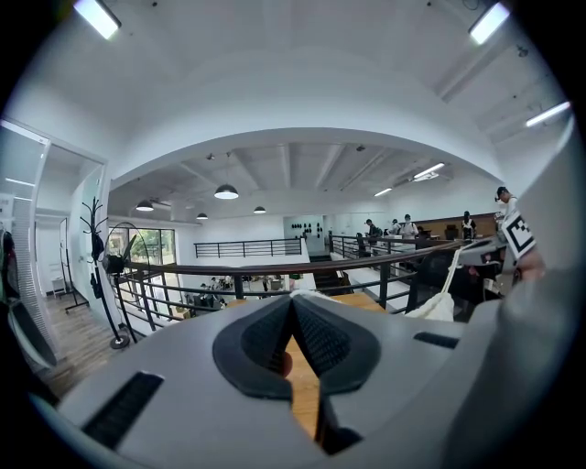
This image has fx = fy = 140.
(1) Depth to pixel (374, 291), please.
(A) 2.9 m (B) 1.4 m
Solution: A
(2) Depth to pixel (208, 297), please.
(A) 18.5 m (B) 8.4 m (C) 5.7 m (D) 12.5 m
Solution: C
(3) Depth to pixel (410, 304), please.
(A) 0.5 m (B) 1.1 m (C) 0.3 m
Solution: A
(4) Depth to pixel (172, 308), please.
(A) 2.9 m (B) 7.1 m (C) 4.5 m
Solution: C
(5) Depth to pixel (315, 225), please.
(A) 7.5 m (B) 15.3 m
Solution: A
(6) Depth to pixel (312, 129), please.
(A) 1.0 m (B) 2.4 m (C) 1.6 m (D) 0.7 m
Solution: A
